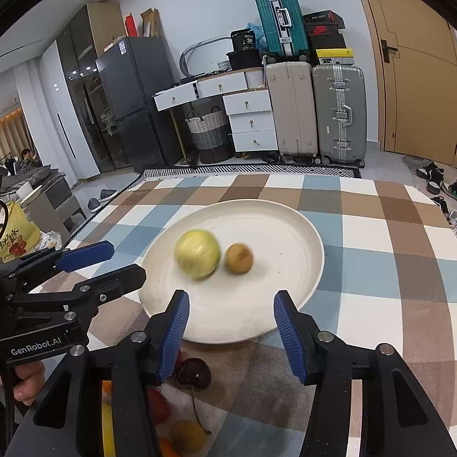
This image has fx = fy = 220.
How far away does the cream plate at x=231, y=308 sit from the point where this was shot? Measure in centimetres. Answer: It's 20 cm away.
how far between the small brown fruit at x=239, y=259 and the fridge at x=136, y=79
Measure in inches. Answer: Somewhere around 78 in.
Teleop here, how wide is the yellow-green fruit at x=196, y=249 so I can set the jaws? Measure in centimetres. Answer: I'd put it at 5 cm.
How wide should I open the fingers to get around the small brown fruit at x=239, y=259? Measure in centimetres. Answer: Around 3 cm across.
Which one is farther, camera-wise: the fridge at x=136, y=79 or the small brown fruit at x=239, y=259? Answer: The farther one is the fridge.
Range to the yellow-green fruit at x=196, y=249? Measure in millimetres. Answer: It's about 212 mm away.
